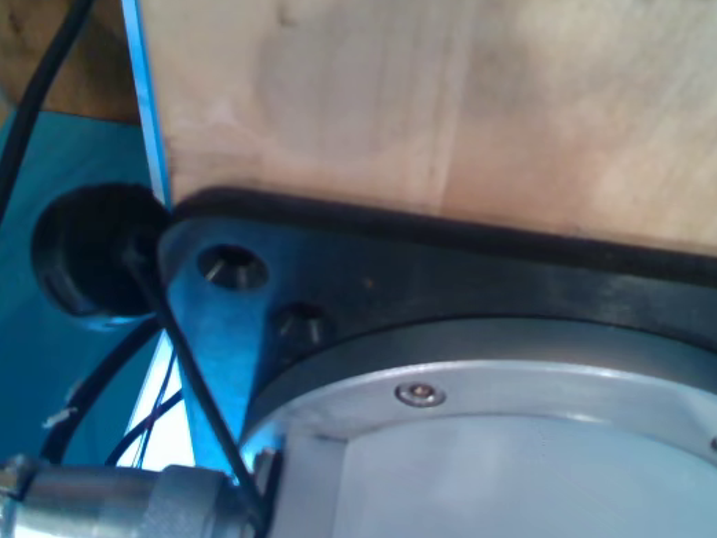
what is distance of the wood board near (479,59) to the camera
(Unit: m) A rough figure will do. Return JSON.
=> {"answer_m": 0.10}
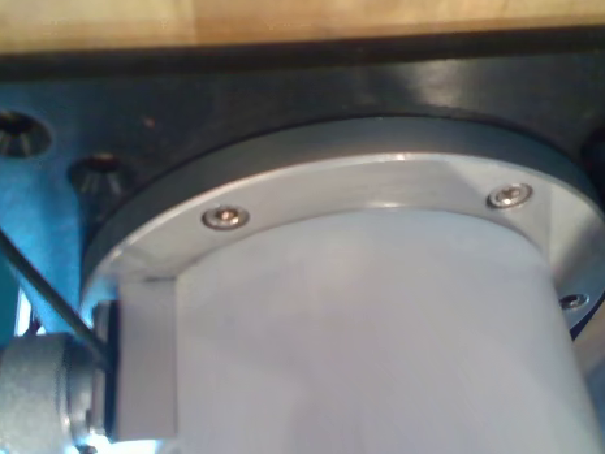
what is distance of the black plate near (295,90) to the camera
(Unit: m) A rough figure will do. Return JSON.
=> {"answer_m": 0.13}
